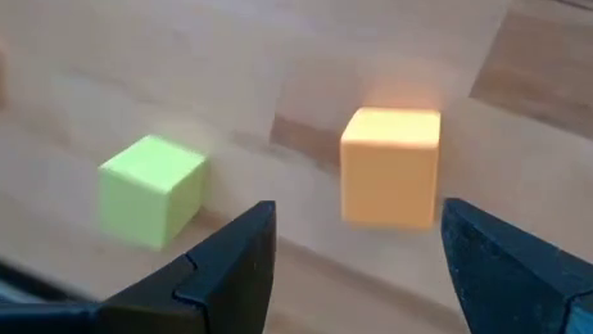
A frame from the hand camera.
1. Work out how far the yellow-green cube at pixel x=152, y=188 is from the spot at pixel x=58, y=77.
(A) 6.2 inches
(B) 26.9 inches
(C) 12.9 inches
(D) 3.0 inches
D
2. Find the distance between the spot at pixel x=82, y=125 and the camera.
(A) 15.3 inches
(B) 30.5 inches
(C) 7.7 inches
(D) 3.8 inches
C
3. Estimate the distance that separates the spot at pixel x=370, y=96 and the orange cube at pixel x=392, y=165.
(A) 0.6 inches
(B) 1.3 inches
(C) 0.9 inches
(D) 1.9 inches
B
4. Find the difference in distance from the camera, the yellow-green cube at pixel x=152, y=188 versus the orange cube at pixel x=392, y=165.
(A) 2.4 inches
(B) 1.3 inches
B
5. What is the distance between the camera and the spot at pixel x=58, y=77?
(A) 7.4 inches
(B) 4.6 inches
A
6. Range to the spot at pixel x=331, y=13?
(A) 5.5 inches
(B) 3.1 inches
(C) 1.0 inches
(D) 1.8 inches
A
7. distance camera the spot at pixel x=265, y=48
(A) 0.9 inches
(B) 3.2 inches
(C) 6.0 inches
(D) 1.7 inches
C
